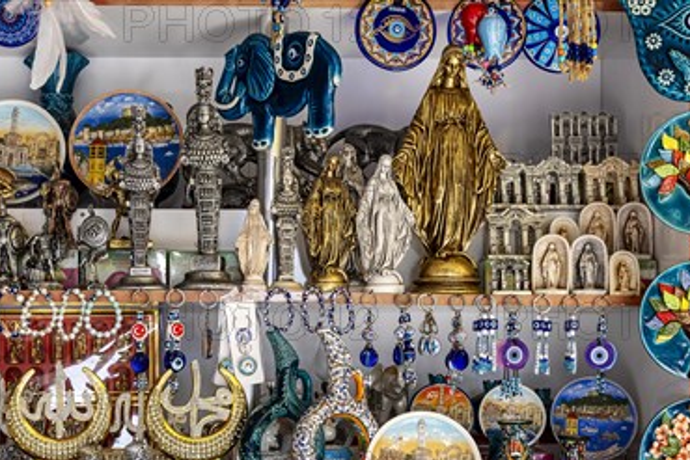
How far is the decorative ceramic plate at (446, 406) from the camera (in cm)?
312.3
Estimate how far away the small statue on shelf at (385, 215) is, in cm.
292.2
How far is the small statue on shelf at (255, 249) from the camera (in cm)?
290.8
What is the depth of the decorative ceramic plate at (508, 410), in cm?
314.8
